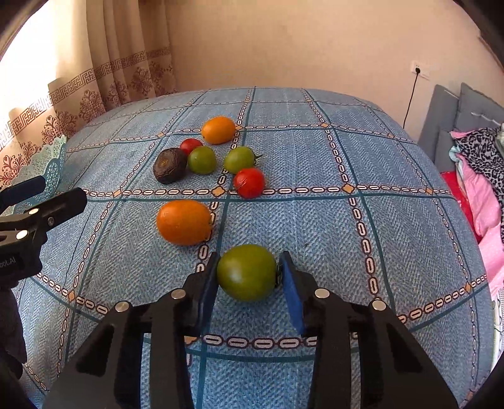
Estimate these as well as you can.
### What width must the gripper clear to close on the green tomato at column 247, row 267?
3.1 centimetres

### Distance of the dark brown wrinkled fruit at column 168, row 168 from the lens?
18.2 centimetres

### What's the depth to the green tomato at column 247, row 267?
9.3 centimetres

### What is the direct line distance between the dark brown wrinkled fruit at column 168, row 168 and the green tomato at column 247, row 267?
13.9 centimetres

